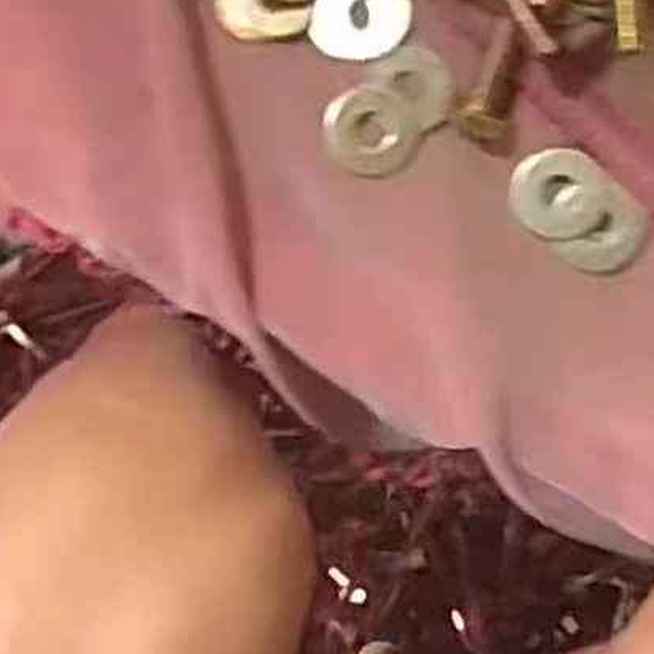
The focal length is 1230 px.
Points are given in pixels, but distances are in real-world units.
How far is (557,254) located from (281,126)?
8.5cm

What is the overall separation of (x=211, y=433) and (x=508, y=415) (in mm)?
82

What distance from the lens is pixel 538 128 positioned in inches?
13.09

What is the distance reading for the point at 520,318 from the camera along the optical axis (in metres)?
0.34

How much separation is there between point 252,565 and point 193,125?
11.9 centimetres

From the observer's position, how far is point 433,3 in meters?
0.34

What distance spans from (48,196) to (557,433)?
0.16 metres

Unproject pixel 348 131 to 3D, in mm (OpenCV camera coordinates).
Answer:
(6, -54, 336)

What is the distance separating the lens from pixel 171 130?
1.107ft

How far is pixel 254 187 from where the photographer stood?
0.34 m

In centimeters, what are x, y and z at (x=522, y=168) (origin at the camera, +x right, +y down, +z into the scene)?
(5.4, -4.4, 33.3)

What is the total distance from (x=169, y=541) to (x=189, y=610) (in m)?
0.02

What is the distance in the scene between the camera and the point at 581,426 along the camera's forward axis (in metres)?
0.34

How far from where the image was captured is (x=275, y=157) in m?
0.34

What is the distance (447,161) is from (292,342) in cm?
6.6

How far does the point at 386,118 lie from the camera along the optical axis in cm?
33.6

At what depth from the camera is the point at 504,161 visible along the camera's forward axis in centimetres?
33.5

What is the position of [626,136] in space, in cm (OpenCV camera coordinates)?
(8.3, -5.2, 33.2)
